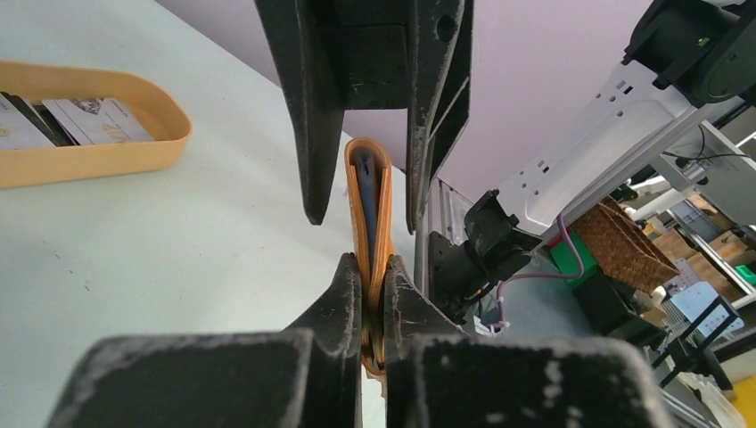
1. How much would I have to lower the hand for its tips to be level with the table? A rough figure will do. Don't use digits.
One hundred ninety-seven millimetres.
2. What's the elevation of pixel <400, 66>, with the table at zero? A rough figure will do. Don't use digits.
Two hundred forty-three millimetres.
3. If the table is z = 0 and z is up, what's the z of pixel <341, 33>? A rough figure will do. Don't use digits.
Two hundred forty millimetres.
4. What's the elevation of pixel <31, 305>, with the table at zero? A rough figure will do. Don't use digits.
Zero millimetres.
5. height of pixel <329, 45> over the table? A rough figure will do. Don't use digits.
Two hundred thirty-one millimetres.
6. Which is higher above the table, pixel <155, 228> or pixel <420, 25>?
Pixel <420, 25>.
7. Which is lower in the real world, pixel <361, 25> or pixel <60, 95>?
Pixel <60, 95>.
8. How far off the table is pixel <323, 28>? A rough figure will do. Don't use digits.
Two hundred thirty-seven millimetres.
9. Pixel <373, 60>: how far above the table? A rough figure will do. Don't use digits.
Two hundred thirty-eight millimetres.
